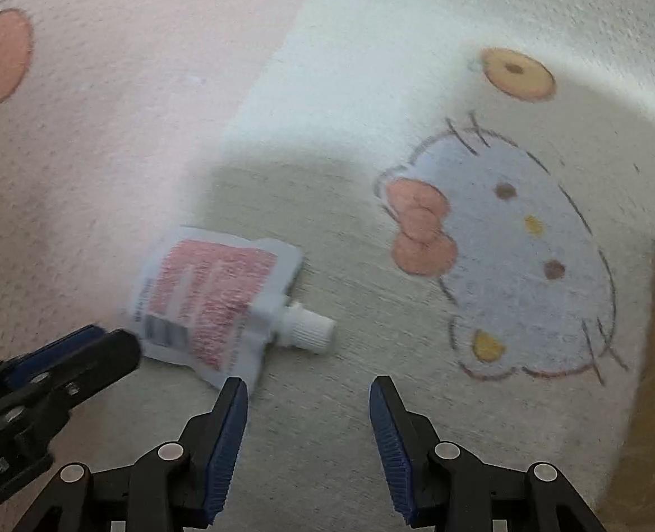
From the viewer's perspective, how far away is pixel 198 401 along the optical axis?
14.3 cm

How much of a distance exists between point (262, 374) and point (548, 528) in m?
0.127

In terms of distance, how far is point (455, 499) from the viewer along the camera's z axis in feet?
0.180

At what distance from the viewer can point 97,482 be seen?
0.182 ft

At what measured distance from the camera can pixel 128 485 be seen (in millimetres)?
56

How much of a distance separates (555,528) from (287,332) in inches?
4.87

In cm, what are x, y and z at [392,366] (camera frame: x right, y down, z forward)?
(2.7, 4.0, 13.5)

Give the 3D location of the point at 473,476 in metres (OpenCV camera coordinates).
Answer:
(0.033, 0.046, 0.061)

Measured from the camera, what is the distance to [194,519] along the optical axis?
5.5 centimetres

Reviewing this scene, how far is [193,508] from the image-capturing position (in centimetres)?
5.4

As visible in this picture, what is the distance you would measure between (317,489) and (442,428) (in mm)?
58

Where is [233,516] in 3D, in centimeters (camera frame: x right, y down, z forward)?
(-4.1, 11.1, 12.0)

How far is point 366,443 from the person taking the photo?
0.407ft

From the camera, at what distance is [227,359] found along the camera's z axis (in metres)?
0.144

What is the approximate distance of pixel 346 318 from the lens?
0.477ft

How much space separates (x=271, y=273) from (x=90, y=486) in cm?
11.6

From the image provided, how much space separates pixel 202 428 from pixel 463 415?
9.9 cm
